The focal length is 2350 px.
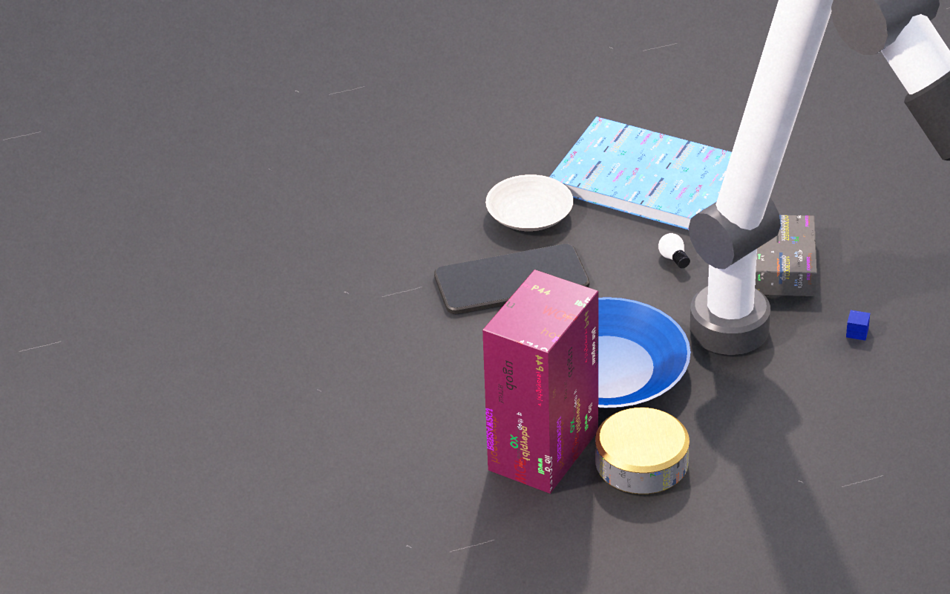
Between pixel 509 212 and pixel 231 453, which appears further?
pixel 509 212

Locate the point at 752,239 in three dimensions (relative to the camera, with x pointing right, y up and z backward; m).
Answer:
(0.257, 0.053, -2.181)

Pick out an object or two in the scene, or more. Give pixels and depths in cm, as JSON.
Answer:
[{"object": "bowl", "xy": [529, 202], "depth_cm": 244.8}, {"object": "box", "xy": [541, 380], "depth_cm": 204.0}]

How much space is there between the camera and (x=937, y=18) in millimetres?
2694

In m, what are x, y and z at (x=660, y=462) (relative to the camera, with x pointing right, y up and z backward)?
(0.166, -0.148, -2.101)

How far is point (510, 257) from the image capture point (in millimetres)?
2373

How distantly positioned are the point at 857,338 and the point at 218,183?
2.292 feet

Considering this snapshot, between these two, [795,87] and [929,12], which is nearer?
[929,12]

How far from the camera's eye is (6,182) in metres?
2.511

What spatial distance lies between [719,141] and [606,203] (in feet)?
0.545

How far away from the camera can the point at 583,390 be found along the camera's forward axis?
2118 mm

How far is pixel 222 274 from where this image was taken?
7.808 ft

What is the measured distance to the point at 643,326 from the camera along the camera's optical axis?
7.473 feet

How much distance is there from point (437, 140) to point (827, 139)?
0.420m

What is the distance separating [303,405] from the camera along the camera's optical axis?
87.63 inches

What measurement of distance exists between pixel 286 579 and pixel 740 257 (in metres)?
0.516

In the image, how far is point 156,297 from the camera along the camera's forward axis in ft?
7.727

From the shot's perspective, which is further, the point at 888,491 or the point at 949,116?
the point at 888,491
